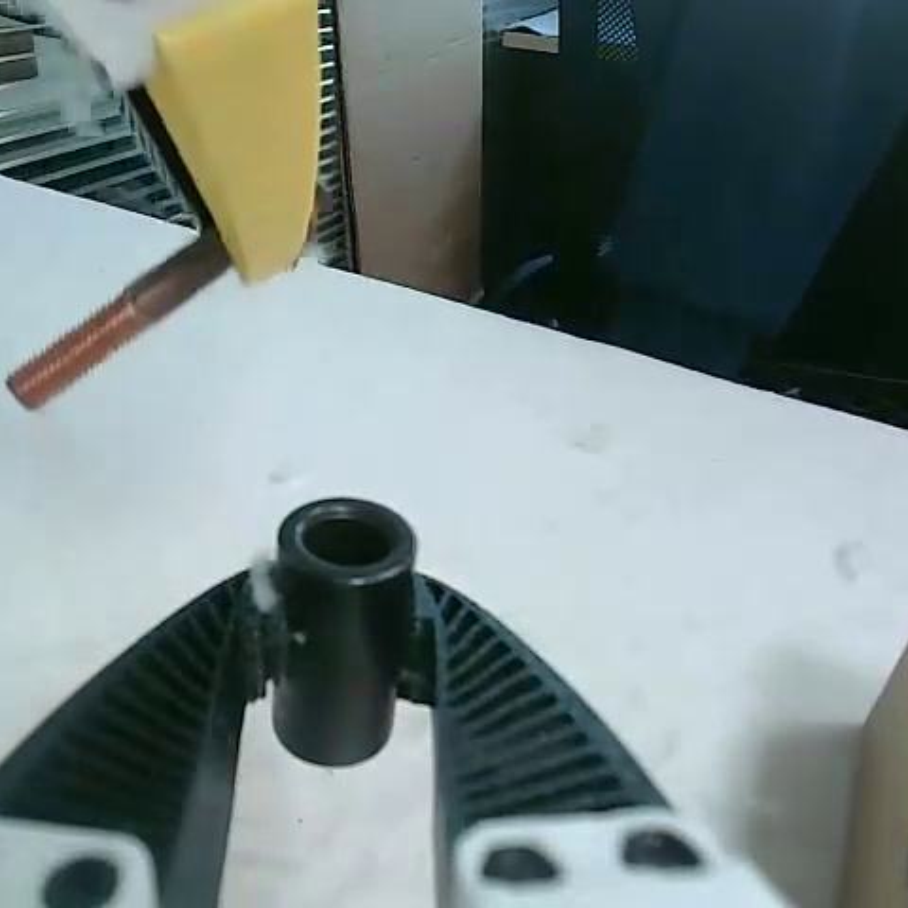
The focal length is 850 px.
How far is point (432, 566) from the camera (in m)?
0.314
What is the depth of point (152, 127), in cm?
13.0
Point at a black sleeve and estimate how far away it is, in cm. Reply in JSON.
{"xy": [341, 623], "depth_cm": 12.2}
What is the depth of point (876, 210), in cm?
49.6
